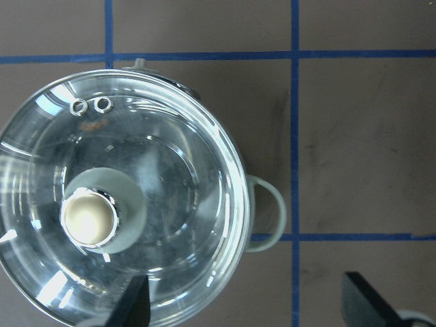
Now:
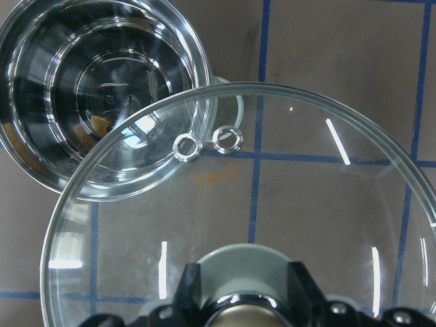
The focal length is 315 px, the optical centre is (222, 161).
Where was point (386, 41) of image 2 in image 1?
[434, 102]
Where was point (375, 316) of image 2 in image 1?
out of view
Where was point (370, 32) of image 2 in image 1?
[414, 92]
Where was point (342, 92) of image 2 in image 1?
[387, 161]
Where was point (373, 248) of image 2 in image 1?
out of view
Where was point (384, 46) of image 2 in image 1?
[432, 107]
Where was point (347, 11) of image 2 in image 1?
[387, 71]
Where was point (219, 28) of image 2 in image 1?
[243, 100]
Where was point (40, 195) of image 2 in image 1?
hidden
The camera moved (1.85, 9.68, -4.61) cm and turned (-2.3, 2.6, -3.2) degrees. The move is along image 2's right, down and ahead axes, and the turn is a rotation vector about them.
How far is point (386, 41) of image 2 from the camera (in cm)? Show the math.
Match in image 1: (434, 102)
Lens distortion: small
Corrected for the turn = (434, 102) rotated by (2.3, -2.6, 3.2) degrees = (419, 102)
Disparity in y = 102 - 41 = 61 px
Pixels from centre = 102 - 161 = -59 px
Depth = (focal length * move down - pixels from centre * move ahead) / disparity = (315 * 9.68 - (-59) * (-4.61)) / 61 = (3049.2 - 271.99) / 61 = 2777.21 / 61 = 45.5 cm
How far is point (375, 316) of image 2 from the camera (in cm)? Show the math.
Match in image 1: out of view, so can't triangulate
Depth ~ 21.7 cm
